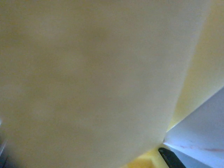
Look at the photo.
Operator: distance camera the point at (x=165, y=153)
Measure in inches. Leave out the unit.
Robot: 2.3
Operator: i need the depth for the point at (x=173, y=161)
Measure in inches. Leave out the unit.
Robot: 2.2
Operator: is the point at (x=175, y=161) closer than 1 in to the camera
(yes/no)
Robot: no
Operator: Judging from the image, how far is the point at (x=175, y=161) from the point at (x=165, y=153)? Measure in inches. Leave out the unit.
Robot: 0.2
